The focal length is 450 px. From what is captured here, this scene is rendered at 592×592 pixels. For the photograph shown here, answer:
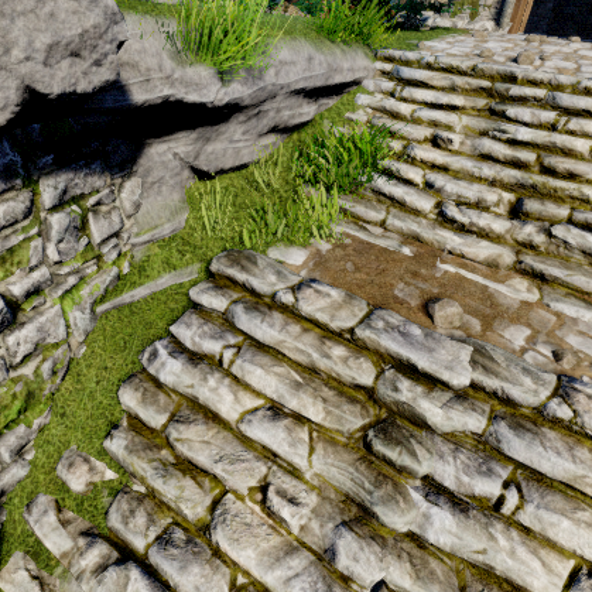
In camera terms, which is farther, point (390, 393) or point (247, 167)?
point (247, 167)

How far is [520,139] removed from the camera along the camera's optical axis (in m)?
5.43

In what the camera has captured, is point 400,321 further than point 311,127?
No

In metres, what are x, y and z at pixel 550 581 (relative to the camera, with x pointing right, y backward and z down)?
(1.57, -3.09, 1.74)

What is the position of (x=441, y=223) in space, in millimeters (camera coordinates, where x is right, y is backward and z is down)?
(1671, -5201, -854)

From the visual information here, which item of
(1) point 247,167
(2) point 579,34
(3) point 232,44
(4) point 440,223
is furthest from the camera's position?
(2) point 579,34

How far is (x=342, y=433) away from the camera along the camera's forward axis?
3.66m

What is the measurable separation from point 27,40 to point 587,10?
49.2ft

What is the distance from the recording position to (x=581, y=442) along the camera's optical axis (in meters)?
3.50

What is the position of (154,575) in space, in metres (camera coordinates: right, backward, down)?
(-1.03, -3.50, 1.99)

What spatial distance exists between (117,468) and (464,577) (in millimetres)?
2721

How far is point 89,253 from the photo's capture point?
14.0 feet

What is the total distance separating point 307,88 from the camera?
528cm

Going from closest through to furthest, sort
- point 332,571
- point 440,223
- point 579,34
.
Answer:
point 332,571, point 440,223, point 579,34

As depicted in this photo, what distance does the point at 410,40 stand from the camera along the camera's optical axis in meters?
7.47

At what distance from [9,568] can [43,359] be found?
154 cm

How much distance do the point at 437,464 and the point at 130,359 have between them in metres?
2.84

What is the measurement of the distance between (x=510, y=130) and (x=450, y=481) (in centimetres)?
421

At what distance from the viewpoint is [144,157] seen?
4.67 metres

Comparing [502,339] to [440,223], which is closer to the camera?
[502,339]

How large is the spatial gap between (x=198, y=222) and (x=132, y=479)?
2.56 meters

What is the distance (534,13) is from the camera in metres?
12.4

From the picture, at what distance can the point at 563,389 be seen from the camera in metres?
3.65
